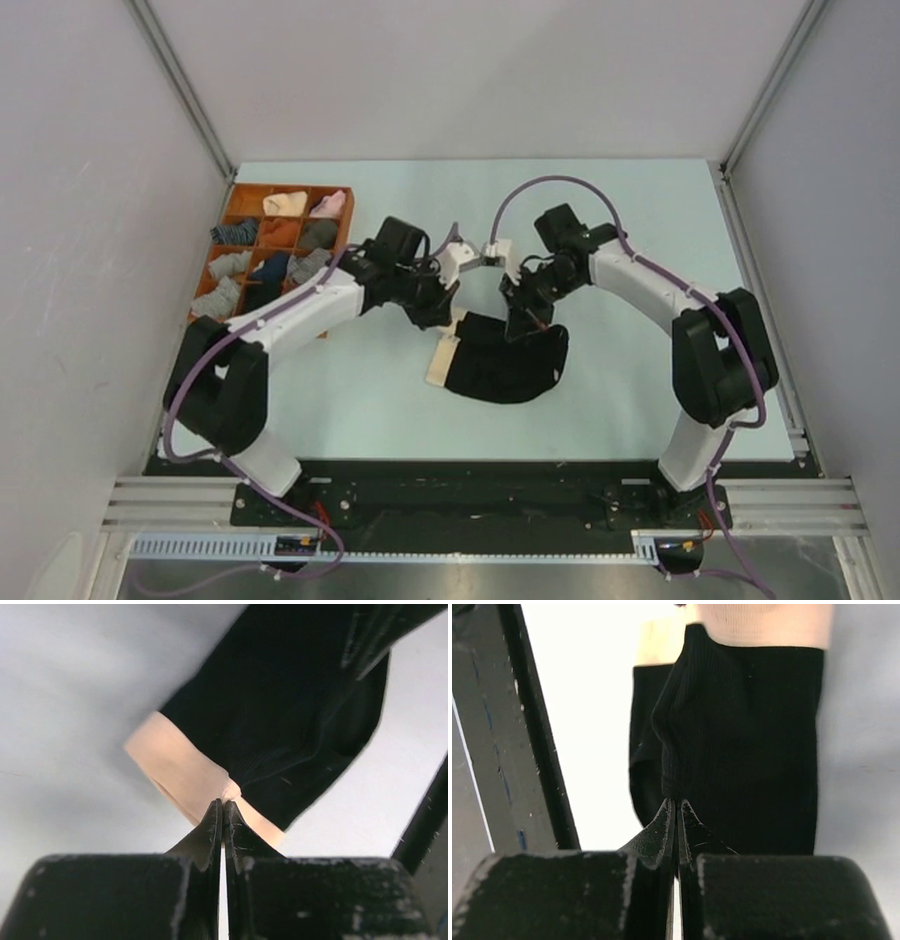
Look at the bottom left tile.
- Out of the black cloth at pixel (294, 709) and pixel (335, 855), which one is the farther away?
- Pixel (335, 855)
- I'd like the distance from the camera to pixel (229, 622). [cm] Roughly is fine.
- 23 cm
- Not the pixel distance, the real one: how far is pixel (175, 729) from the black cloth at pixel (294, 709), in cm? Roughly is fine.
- 9 cm
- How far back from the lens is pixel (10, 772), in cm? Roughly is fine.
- 22 cm
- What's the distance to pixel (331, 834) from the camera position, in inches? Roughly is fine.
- 11 in
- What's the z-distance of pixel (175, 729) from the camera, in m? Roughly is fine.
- 0.22 m
